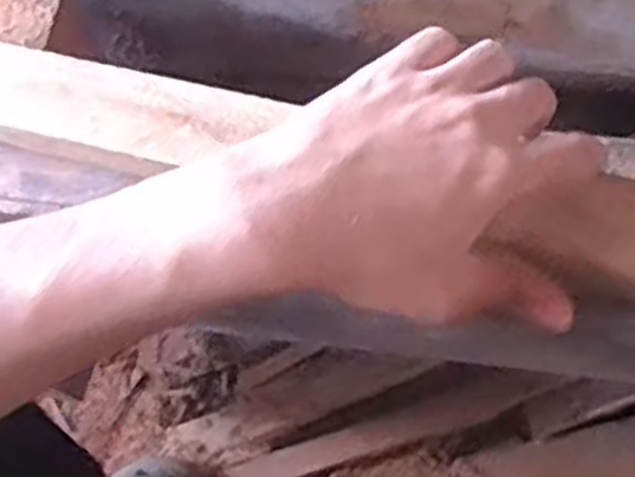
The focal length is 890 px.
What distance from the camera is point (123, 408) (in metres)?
0.774

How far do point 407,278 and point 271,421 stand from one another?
43.8 centimetres

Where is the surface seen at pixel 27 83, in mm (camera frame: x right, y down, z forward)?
(-124, -68, 391)

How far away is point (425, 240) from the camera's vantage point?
300 mm

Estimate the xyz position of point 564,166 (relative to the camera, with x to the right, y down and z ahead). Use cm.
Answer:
(9.0, -2.7, 31.7)

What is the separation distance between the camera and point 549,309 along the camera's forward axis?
33.9cm

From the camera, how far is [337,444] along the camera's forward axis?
71.5cm

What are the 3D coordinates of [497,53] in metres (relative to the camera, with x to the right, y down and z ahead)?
(0.069, -0.070, 0.330)

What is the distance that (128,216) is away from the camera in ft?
0.970

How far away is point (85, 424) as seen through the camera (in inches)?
30.47

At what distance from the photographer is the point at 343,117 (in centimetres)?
30.5

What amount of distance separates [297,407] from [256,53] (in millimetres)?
304

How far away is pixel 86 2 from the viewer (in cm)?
50.0

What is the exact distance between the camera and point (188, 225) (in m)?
0.286
